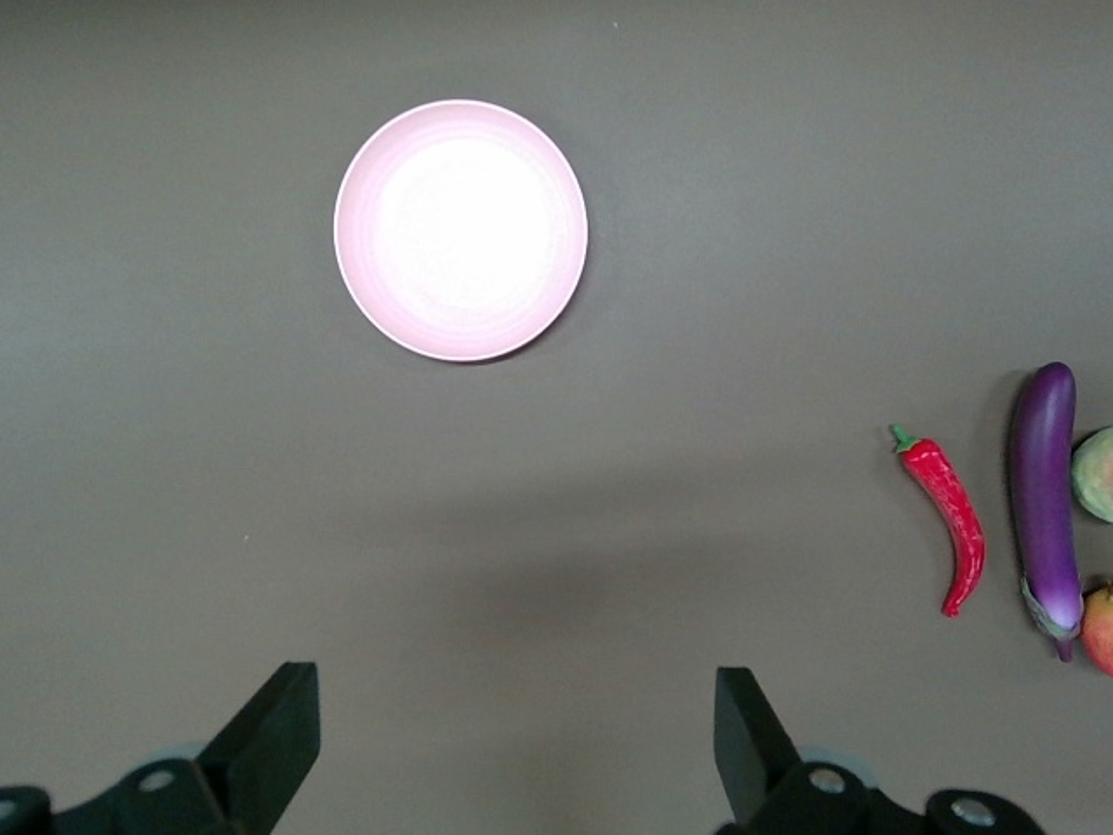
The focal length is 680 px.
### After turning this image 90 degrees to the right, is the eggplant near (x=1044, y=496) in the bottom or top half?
bottom

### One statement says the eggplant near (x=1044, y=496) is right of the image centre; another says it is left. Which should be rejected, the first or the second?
the second

